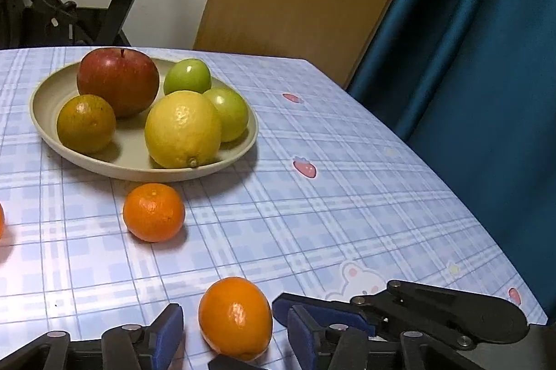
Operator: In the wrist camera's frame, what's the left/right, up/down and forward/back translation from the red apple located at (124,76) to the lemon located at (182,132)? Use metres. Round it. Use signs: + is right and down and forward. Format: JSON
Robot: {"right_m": 0.05, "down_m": 0.05, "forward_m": -0.02}
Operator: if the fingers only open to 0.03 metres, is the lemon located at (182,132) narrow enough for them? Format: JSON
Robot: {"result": false}
